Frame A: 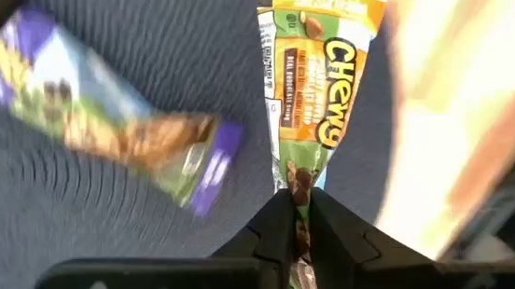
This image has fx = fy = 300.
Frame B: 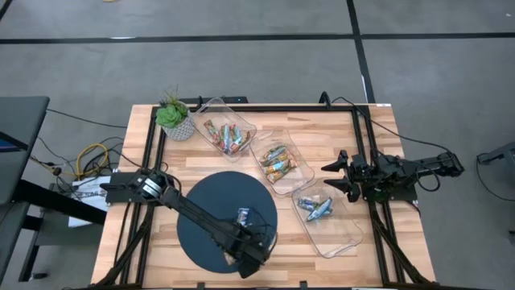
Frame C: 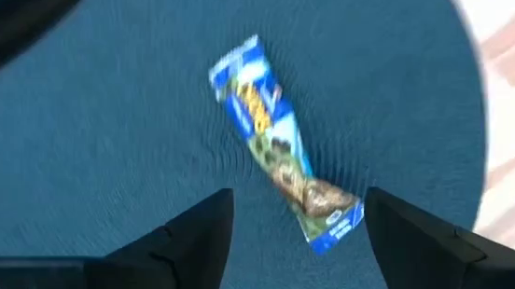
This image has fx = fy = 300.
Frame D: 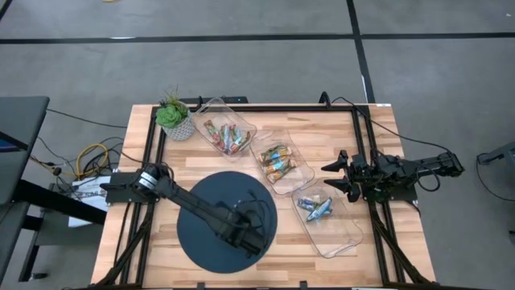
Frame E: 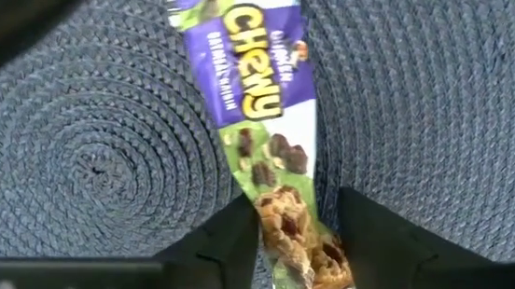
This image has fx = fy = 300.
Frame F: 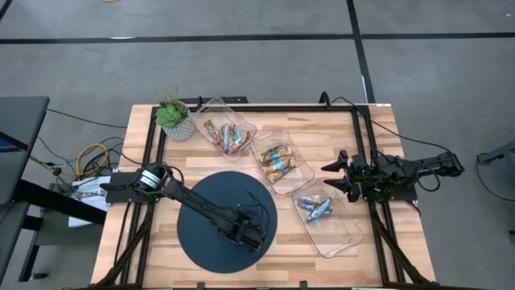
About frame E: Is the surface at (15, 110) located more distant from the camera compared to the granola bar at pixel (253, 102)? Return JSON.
{"value": true}
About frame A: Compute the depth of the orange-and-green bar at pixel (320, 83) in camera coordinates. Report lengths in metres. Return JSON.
{"value_m": 0.090}
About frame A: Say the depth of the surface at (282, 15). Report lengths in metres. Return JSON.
{"value_m": 0.089}
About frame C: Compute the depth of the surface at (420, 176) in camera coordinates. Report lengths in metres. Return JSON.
{"value_m": 0.199}
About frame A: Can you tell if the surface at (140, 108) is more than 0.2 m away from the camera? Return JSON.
{"value": false}
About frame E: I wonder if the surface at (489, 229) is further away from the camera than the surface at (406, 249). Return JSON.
{"value": true}
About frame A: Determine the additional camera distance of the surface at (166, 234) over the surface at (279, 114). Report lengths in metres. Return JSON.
{"value_m": 0.059}
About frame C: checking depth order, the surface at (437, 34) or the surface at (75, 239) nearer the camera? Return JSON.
{"value": "surface at (437, 34)"}
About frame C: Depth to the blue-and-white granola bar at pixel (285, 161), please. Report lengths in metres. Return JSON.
{"value_m": 0.191}
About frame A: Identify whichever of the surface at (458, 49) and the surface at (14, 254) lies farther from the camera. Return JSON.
{"value": "surface at (14, 254)"}
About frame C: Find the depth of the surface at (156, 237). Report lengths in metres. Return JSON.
{"value_m": 0.070}
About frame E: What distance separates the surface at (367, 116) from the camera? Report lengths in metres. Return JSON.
{"value_m": 0.107}
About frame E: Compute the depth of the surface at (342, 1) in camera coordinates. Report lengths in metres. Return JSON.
{"value_m": 0.100}
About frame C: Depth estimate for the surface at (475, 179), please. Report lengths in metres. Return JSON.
{"value_m": 0.193}
